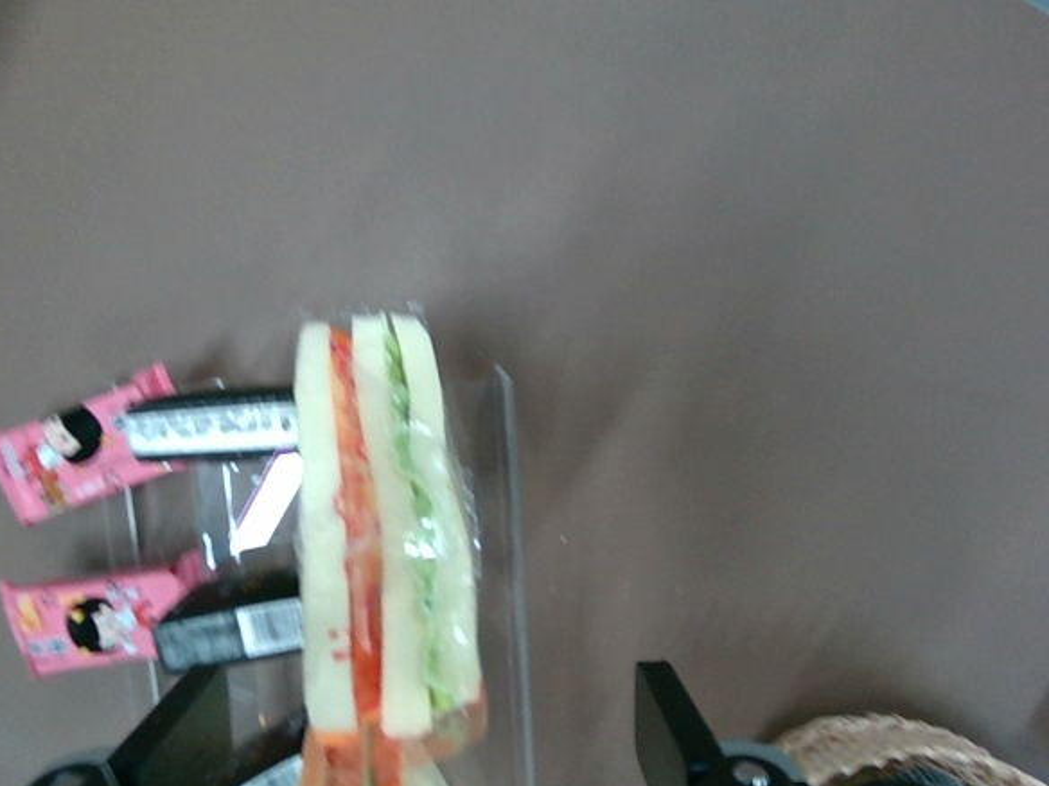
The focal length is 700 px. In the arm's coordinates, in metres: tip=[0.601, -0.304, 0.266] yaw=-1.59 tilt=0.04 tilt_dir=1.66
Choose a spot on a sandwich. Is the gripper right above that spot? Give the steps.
Sandwich: pixel (387, 521)
Spot straight below the gripper: (457, 586)
Error right in the picture ≈ -0.022 m
Error up in the picture ≈ 0.019 m
Picture right, in the arm's axes = (cos(yaw), sin(yaw)) = (cos(-1.59), sin(-1.59)) = (-0.019, -1.000)
Picture up, in the arm's axes = (-sin(yaw), cos(yaw)) = (1.000, -0.019)
Move = error right × picture right + error up × picture up = -0.022 × (-0.019, -1.000) + 0.019 × (1.000, -0.019) = (0.019, 0.022) m
Goal = tip + move = (0.601, -0.304) + (0.019, 0.022) = (0.620, -0.282) m
Length of the move = √(0.019² + 0.022²) = 0.029 m
Lined up (within 0.02 m)? 0.029 ≥ 0.02, so no
